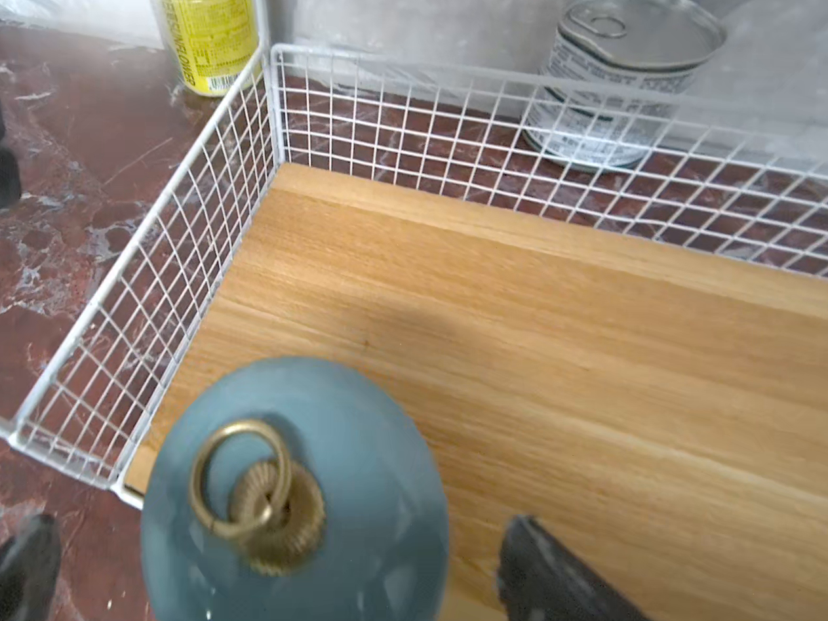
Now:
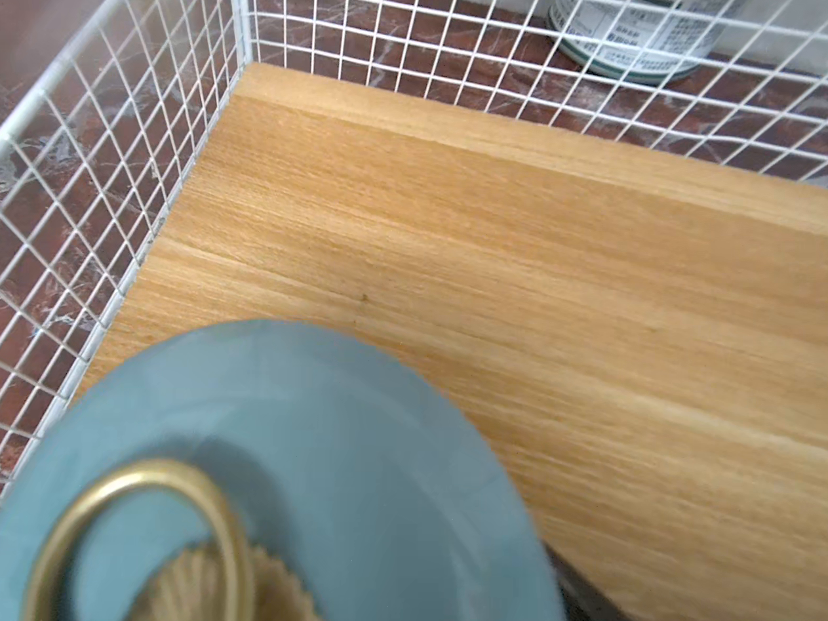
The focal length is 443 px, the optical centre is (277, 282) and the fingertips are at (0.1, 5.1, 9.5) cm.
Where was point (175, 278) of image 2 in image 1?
[227, 327]
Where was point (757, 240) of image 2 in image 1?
[674, 301]
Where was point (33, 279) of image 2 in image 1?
[140, 328]
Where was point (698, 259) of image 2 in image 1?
[625, 315]
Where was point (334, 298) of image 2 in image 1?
[344, 343]
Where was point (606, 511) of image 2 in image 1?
[542, 502]
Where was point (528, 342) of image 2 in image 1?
[489, 377]
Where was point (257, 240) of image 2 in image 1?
[287, 299]
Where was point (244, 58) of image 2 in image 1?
[279, 159]
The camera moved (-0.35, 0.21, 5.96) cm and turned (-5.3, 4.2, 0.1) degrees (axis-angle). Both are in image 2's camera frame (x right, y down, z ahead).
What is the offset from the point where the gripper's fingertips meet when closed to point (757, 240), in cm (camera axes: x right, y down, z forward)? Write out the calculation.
In image 1: (674, 301)
Lens distortion: small
Corrected for the turn = (674, 301) rotated by (5.3, -4.2, -0.1) degrees = (619, 259)
Disparity in x = 619 - 757 = -138 px
Pixels from centre = 619 - 277 = 342 px
Depth = (focal length × move right - pixels from centre × move ahead) / disparity = (443 × (-0.35) - 342 × 5.96) / (-138) = (-155.05 - 2038.32) / (-138) = -2193.37 / (-138) = 15.9 cm
Right of the camera = (x - centre x) × depth / focal length = (757 - 277) × 15.9 / 443 = 17.2 cm
Down from the camera = (y - centre y) × depth / focal length = (240 - 282) × 15.9 / 443 = -1.5 cm
From the fingertips = (right, down, depth) - fingertips = (17.2, -1.5, 15.9) - (0.1, 5.1, 9.5) = (17.1, -6.6, 6.4) cm
Between the fingers? no
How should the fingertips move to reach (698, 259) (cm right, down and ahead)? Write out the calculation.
In image 1: (625, 315)
Lens distortion: small
Corrected for the turn = (625, 315) rotated by (5.3, -4.2, -0.1) degrees = (575, 273)
Disparity in x = 575 - 698 = -123 px
Pixels from centre = 575 - 277 = 298 px
Depth = (focal length × move right - pixels from centre × move ahead) / disparity = (443 × (-0.35) - 298 × 5.96) / (-123) = (-155.05 - 1776.08) / (-123) = -1931.13 / (-123) = 15.7 cm
Right of the camera = (x - centre x) × depth / focal length = (698 - 277) × 15.7 / 443 = 14.9 cm
Down from the camera = (y - centre y) × depth / focal length = (259 - 282) × 15.7 / 443 = -0.8 cm
From the fingertips = (right, down, depth) - fingertips = (14.9, -0.8, 15.7) - (0.1, 5.1, 9.5) = (14.8, -5.9, 6.2) cm
Between the fingers? no
